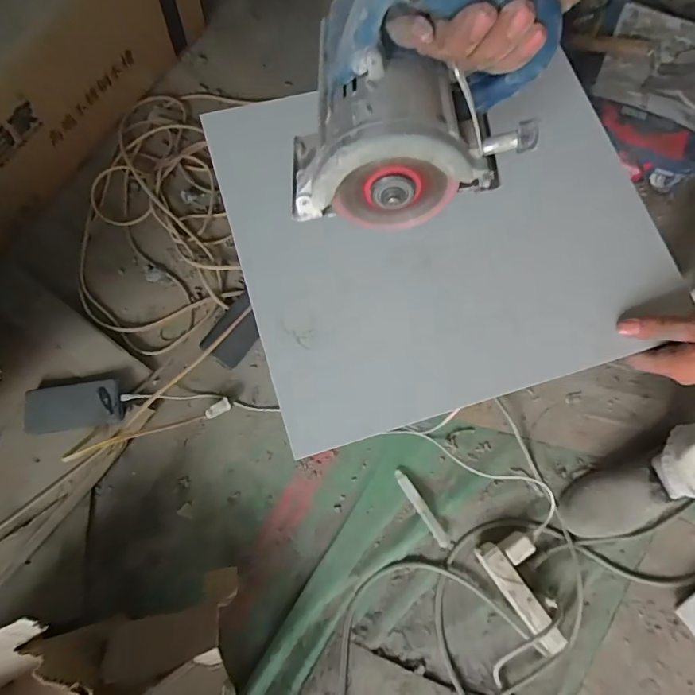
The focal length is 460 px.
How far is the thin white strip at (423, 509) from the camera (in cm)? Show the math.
Endpoints: (396, 470), (449, 549)
Physical span ≈ 16.1 cm
Span in the image = √((449 - 396)² + (549 - 470)²) = 95 px
Distance = focal length × physical span / span in the image = 460 × 16.1 / 95 = 78.0 cm
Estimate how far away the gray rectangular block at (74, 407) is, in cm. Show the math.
Endpoints: (23, 416), (123, 403)
Physical span ≈ 16.6 cm
Span in the image = √((123 - 23)² + (416 - 403)²) = 101 px
Distance = focal length × physical span / span in the image = 460 × 16.6 / 101 = 75.6 cm
